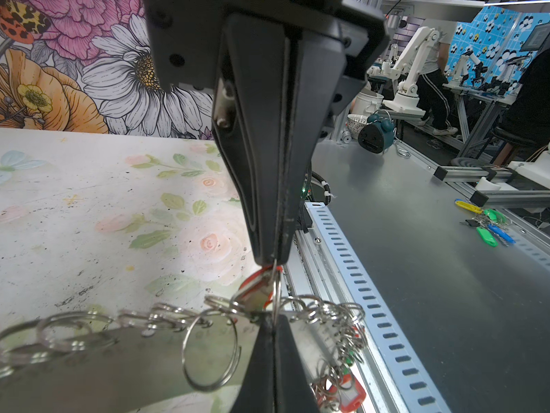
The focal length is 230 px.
The photo places the spot at pixel (466, 324) at a depth of 0.29 m.
The photo places the spot at pixel (475, 223) at a depth of 0.46 m.
The photo places the spot at pixel (290, 236) at a depth of 0.08 m.
The photo places the spot at pixel (402, 398) at a depth of 0.22 m.
The photo places the spot at pixel (50, 183) at a depth of 0.37 m.
The photo places the spot at pixel (462, 177) at a depth of 0.63 m.
